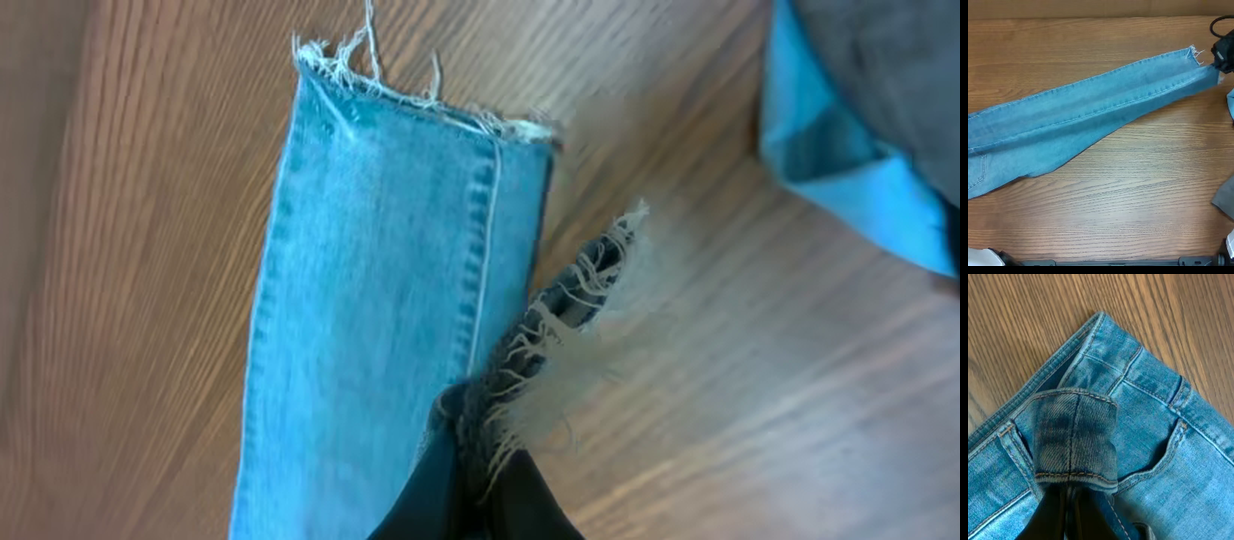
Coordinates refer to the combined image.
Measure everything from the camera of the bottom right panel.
Prompt: is the camera less than 0.5 meters away from the point at <1179, 327>
Response: yep

Prompt: Range to the point at <1023, 326>? Roughly is fine.
Response: 0.17 meters

Prompt: Which is nearer to us in this shot, the point at <1229, 415> or the point at <972, 388>?
Response: the point at <972, 388>

Prompt: What depth does the camera see the point at <970, 379> at? Roughly is fine.
Response: 0.17 meters

Prompt: Can you tell how far the point at <977, 361> is from the camera? Roughly is fine.
Response: 0.17 meters

